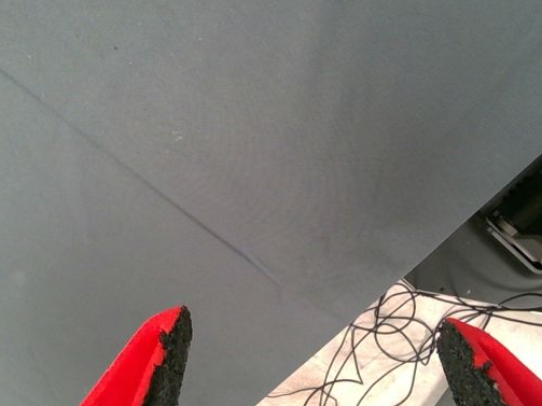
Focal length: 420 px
depth at the point at x=436, y=245 = 29.4 centimetres.
true distance the point at x=526, y=2 to the point at x=433, y=78 = 6.3 centimetres.
estimated 3D distance, the point at x=246, y=282 to the point at x=56, y=263 = 14.6 centimetres.
straight-line distance the point at x=436, y=245 to the point at x=453, y=81 = 11.0 centimetres.
